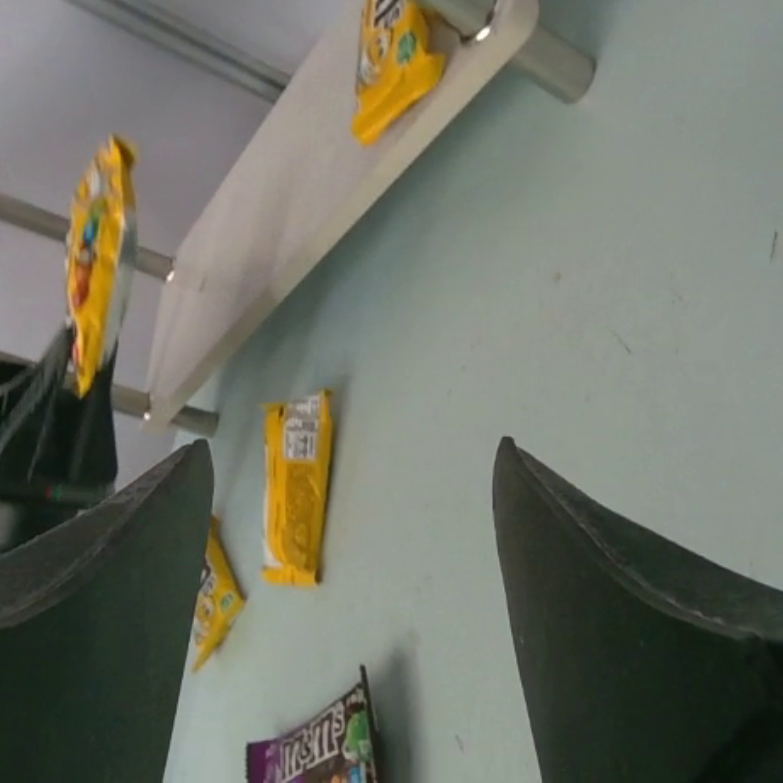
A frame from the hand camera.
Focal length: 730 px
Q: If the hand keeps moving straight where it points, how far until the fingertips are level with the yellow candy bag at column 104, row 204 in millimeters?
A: 204 mm
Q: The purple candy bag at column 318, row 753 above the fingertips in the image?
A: no
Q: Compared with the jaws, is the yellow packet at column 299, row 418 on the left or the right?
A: left
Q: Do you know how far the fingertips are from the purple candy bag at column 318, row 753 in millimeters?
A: 281 mm
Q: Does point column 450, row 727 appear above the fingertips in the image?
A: no
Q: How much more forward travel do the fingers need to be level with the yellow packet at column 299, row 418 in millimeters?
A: 197 mm
